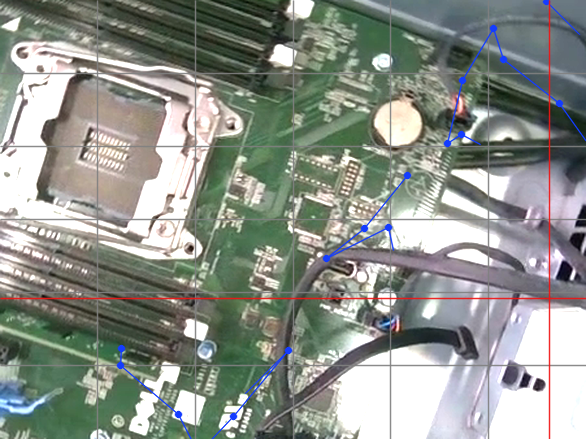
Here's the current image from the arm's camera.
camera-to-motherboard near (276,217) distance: 22.3 cm
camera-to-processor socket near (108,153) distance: 21.7 cm
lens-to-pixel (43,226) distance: 21.3 cm
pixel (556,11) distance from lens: 18.9 cm
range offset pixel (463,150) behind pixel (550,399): 9.6 cm
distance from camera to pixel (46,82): 21.2 cm
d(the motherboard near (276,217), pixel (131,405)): 10.4 cm
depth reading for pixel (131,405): 21.5 cm
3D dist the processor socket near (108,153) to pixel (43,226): 4.2 cm
